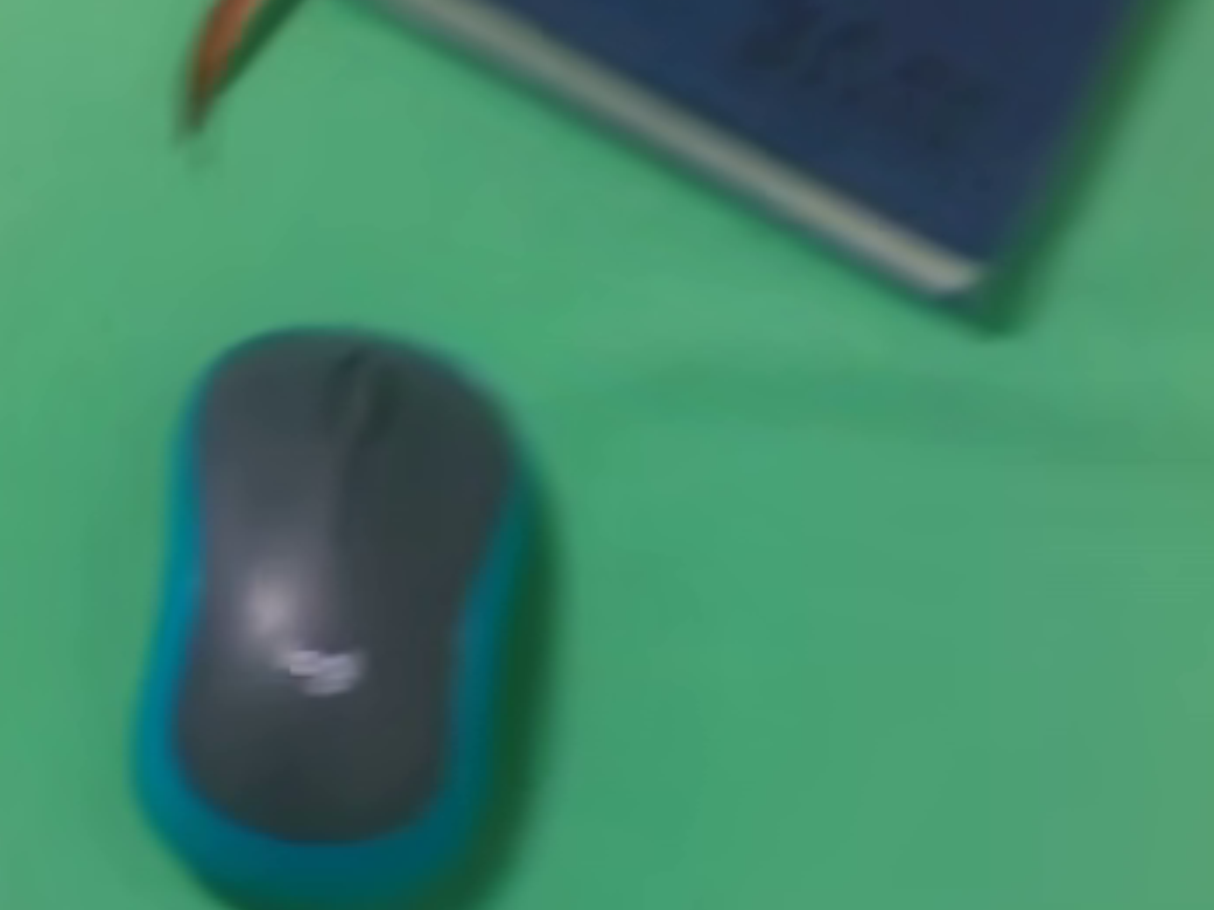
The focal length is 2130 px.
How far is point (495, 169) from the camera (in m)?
0.388
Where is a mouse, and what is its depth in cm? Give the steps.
Pixel: (355, 498)
Opposite edges: (163, 606), (506, 653)
Size in the image = sqrt((506 - 163)^2 + (653 - 606)^2) = 346 px
Actual size ≈ 5.4 cm
Depth = focal length * actual size / size in the image = 2130 * 5.4 / 346 = 33.2 cm
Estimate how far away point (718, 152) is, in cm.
38.3
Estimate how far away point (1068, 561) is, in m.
0.376
